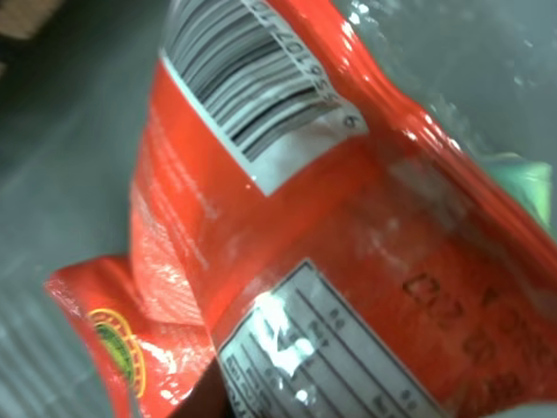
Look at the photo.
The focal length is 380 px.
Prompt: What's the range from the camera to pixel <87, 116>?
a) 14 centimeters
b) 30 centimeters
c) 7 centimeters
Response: a

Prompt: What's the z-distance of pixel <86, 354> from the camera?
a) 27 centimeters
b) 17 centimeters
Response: b

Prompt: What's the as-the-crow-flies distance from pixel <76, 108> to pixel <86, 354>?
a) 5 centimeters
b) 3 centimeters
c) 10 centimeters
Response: c

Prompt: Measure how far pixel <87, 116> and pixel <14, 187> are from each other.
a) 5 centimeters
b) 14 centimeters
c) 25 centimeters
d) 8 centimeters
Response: a

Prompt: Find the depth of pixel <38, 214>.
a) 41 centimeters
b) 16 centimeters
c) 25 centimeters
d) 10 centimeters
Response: b

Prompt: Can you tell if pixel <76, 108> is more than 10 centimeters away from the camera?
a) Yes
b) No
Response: a

